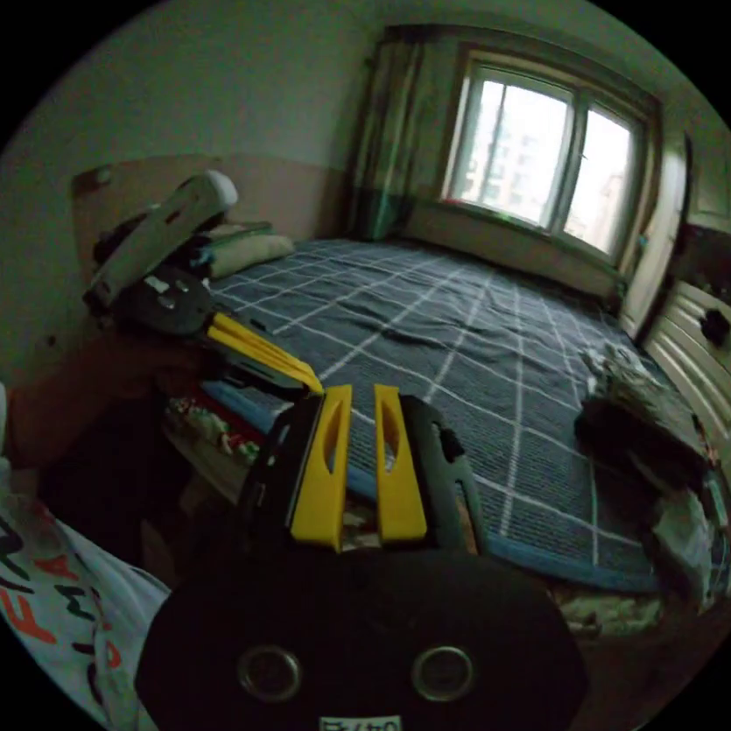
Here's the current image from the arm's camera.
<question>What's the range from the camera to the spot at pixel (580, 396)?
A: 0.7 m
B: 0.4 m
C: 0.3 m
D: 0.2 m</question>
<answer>A</answer>
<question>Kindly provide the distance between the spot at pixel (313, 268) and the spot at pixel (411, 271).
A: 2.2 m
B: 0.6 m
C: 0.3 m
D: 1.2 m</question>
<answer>B</answer>
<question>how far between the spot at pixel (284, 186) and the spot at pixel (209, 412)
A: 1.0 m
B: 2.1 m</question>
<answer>B</answer>
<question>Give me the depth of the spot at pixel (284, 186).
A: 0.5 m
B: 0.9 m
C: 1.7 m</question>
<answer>C</answer>
